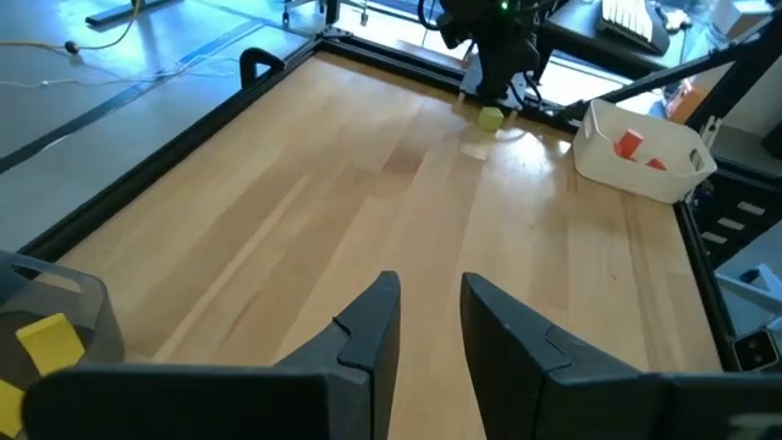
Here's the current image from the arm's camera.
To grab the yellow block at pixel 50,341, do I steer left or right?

left

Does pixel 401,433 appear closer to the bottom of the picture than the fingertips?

yes

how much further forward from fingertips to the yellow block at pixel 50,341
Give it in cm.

16.3 cm

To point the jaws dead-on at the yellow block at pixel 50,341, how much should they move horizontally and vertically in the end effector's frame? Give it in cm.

left: 28.4 cm / down: 13.8 cm

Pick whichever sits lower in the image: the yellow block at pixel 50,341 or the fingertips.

the yellow block at pixel 50,341

